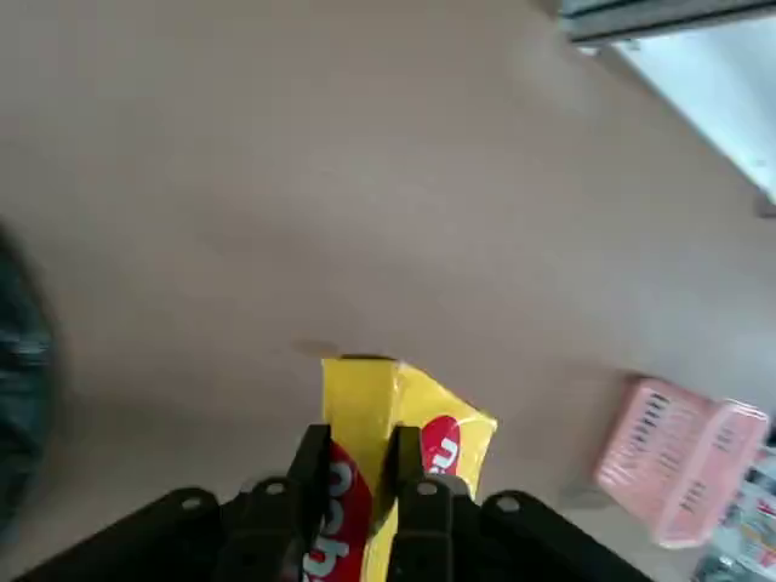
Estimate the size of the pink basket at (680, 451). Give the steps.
Physical size ≈ 23.9 cm
Edges: (646, 523), (706, 397)
Size in pixels = √((706 - 646)² + (523 - 397)²) = 140 px
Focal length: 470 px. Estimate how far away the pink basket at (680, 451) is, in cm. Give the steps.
Depth = focal length · physical size / size in pixels = 470 · 23.9 / 140 = 80.2 cm
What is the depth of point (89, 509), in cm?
45.7
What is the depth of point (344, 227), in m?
0.499
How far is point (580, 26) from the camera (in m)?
0.539
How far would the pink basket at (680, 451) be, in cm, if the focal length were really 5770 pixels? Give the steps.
Depth = focal length · physical size / size in pixels = 5770 · 23.9 / 140 = 985.0 cm
